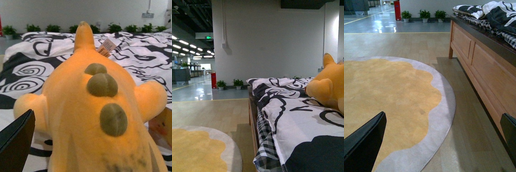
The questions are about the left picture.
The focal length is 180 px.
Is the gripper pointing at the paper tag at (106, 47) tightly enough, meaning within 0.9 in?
No
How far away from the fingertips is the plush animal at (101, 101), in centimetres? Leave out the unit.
1.9
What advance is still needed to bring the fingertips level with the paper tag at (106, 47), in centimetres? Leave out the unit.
20.3
